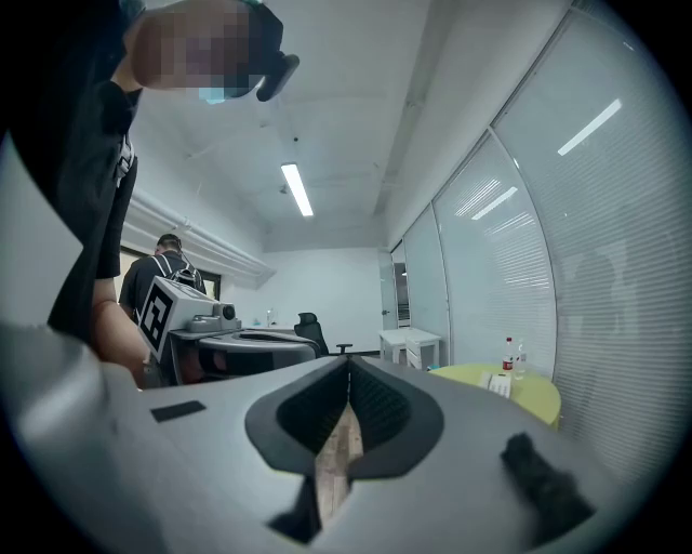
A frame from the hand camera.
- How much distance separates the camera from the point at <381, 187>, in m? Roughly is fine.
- I'd say 2.94 m.
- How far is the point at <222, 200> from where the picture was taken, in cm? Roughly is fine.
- That's 225 cm.
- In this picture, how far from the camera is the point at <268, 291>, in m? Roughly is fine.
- 3.60 m from the camera.
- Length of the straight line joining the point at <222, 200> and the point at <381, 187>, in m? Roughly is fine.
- roughly 2.93 m
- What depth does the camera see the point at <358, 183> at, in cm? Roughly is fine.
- The depth is 294 cm.
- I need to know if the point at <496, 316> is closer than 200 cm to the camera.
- Yep.
